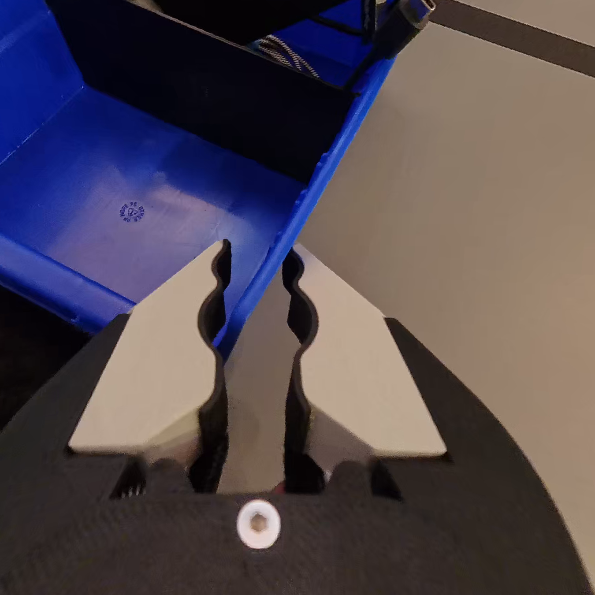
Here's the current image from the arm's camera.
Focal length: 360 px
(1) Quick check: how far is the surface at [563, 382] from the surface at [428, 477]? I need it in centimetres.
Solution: Around 20.7 centimetres, point to point.
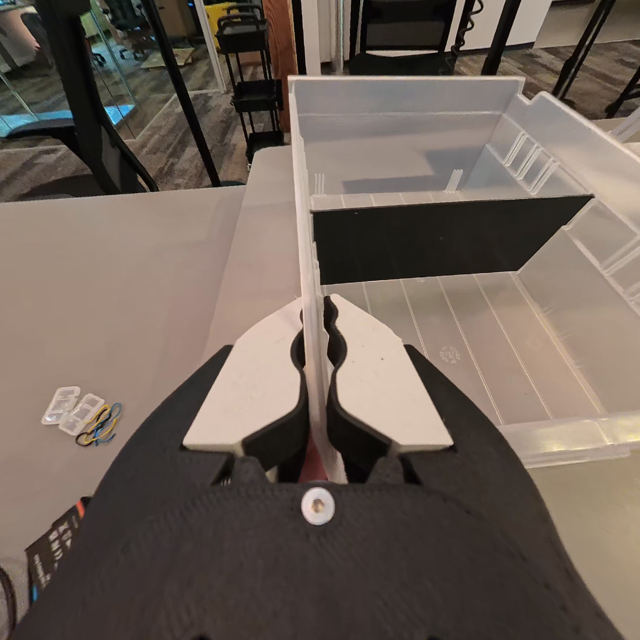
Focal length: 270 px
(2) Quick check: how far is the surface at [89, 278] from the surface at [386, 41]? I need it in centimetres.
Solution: Around 202.1 centimetres, point to point.
